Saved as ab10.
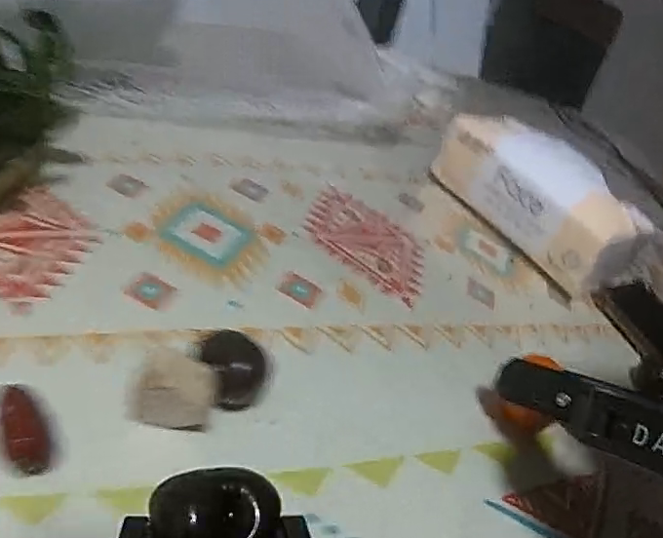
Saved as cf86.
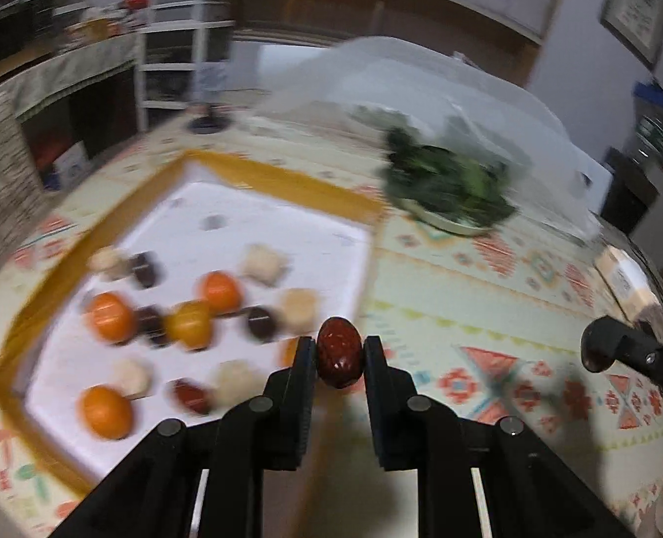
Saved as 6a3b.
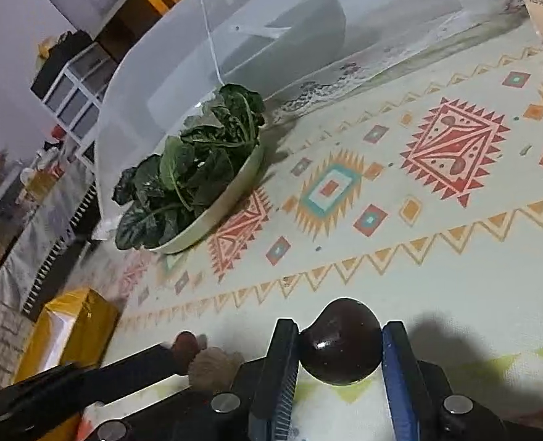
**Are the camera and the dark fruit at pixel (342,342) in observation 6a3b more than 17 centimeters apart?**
No

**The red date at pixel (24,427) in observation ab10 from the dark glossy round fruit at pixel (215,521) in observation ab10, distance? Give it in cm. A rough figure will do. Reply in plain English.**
Straight-line distance, the red date at pixel (24,427) in observation ab10 to the dark glossy round fruit at pixel (215,521) in observation ab10: 9 centimeters.

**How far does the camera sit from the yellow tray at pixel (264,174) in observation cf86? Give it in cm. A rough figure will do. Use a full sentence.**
Relative to the camera, the yellow tray at pixel (264,174) in observation cf86 sits at a depth of 30 centimeters.

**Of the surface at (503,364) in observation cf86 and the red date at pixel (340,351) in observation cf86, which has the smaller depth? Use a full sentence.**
Of the surface at (503,364) in observation cf86 and the red date at pixel (340,351) in observation cf86, the shallower in depth is the red date at pixel (340,351) in observation cf86.

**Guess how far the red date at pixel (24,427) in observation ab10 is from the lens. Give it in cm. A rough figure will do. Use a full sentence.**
Measured from the camera, the red date at pixel (24,427) in observation ab10 is 16 centimeters away.

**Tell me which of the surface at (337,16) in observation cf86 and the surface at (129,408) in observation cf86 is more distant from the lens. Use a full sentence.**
Of the surface at (337,16) in observation cf86 and the surface at (129,408) in observation cf86, the more remote from the camera is the surface at (337,16) in observation cf86.

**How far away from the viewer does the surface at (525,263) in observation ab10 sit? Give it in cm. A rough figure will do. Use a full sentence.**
The surface at (525,263) in observation ab10 lies at roughly 39 centimeters from the camera.

